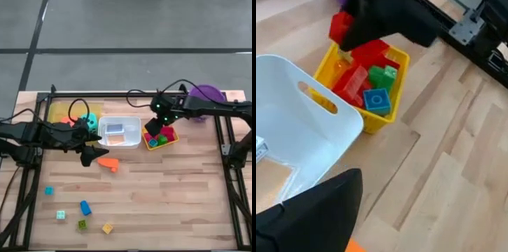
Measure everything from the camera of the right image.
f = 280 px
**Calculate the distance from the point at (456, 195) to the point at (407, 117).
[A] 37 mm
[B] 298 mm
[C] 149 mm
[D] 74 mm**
C

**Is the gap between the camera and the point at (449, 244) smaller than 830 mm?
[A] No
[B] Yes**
B

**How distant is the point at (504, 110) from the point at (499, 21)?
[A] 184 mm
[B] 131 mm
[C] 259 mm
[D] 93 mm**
A

